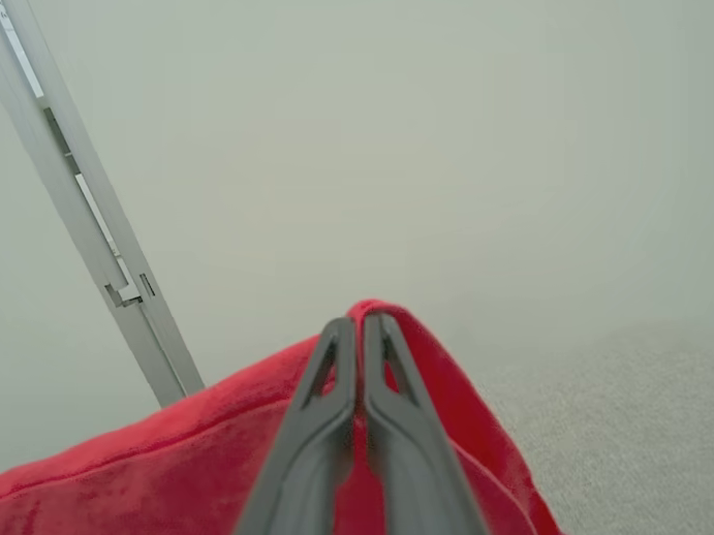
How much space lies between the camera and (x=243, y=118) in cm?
67.4

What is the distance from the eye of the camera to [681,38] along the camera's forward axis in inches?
28.19

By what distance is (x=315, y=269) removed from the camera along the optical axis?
28.96 inches

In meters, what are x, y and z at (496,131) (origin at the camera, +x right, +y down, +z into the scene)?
(0.192, -0.186, 0.717)

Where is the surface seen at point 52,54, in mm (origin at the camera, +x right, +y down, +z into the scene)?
(-381, -267, 629)

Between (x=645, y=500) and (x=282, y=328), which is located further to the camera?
(x=282, y=328)

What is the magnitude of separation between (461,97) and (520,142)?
10.5 centimetres

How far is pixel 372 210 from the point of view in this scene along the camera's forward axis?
0.724 metres

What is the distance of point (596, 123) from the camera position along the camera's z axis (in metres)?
0.731

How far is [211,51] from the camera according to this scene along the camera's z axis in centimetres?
65.1

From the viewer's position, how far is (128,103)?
654mm

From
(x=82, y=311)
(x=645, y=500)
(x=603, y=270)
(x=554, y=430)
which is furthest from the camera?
(x=603, y=270)

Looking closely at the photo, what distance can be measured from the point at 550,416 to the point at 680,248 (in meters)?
0.569

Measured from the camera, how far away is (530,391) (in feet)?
1.344

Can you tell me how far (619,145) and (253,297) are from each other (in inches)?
22.33

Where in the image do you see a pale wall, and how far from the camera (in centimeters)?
(404, 126), 70.1 centimeters

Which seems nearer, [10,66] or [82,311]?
[10,66]

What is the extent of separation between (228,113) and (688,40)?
0.635m
